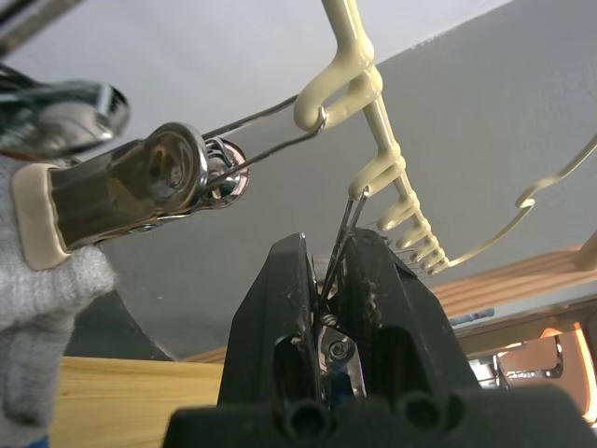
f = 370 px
**Compare the depth of pixel (360, 298) and pixel (320, 303); which is closer to the camera? Tell me briefly.**
Pixel (360, 298) is nearer.

**What's the depth of the clip @ (328, 307) in this frame? A rough figure will do. Tell me briefly.**
92 mm or so.

**Where along the depth axis is pixel (367, 247), counting from the camera? A rough figure will do. Tell me briefly.**
82 mm from the camera.

